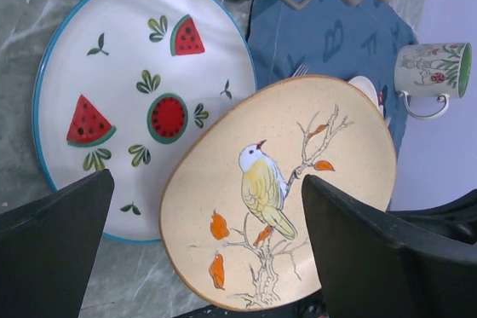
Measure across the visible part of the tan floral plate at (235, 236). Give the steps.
Physical size ≈ 19.5 cm
Edges: (193, 291), (360, 92)
Apparent size = √((360 − 193)² + (291 − 92)²) = 260 px
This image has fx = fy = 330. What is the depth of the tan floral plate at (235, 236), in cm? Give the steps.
Depth = focal length × physical size ÷ apparent size = 330 × 19.5 ÷ 260 = 24.8 cm
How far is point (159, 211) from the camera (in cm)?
22.5
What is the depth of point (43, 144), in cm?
20.8
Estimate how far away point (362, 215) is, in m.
0.094
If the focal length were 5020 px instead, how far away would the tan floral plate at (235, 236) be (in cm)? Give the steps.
Depth = focal length × physical size ÷ apparent size = 5020 × 19.5 ÷ 260 = 376.5 cm
